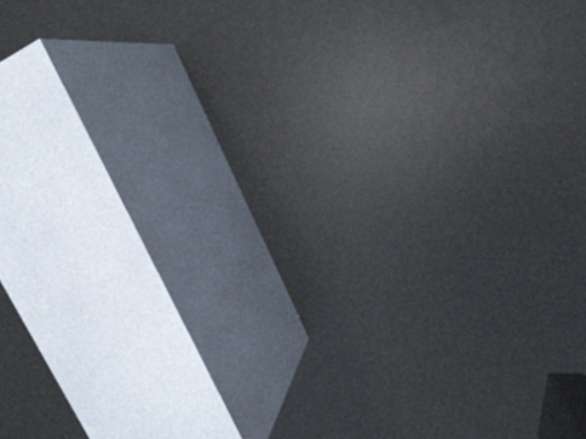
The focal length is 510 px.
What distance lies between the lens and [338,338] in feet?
0.750

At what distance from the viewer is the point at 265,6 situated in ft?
0.634

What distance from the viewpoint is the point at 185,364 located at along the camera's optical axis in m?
0.155

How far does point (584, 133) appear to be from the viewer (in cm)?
18.0

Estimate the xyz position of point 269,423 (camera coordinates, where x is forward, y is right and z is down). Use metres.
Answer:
(0.176, -0.008, 0.069)

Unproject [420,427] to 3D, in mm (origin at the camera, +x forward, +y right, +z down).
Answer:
(232, 57, 93)

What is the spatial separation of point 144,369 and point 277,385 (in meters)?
0.053

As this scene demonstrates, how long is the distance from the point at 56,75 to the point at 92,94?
0.040 feet

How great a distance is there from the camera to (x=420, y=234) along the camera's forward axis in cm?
20.5

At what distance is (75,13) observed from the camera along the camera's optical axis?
0.213m

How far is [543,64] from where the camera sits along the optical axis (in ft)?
0.580

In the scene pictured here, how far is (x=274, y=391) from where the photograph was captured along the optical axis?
187 millimetres
